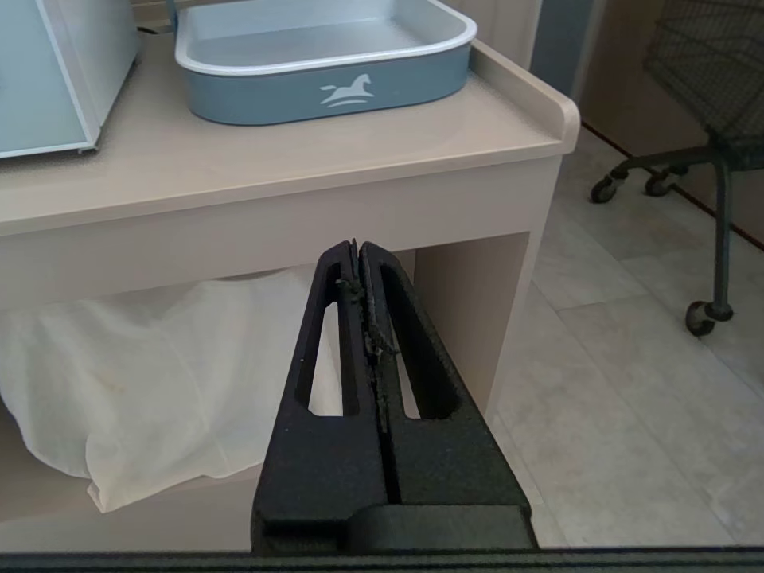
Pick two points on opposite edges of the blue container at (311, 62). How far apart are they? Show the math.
Physical size ≈ 31.5 cm
Endpoints: (178, 62), (468, 62)
Size in the image = 468 - 178 = 290 px
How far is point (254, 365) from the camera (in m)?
0.718
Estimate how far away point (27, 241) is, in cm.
46.2
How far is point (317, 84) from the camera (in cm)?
53.3
